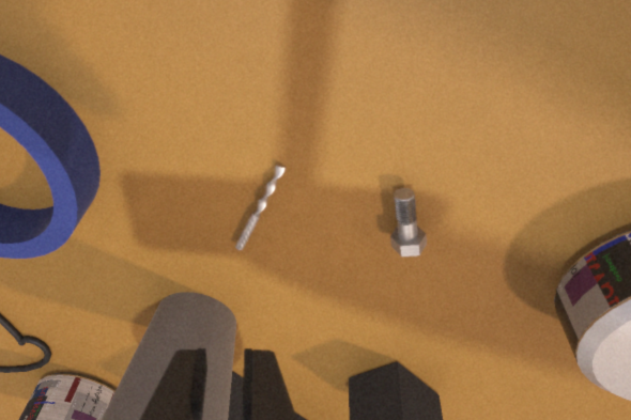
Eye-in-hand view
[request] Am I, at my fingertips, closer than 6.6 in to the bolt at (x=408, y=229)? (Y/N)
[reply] Y
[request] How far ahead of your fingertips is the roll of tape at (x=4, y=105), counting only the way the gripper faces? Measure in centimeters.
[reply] 6.4
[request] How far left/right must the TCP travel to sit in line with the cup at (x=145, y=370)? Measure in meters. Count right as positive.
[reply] -0.042
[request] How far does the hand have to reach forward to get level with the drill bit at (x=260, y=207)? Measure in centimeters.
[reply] 7.8
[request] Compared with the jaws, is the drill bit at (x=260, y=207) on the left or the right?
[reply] right
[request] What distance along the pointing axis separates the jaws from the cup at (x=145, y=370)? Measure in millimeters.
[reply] 47
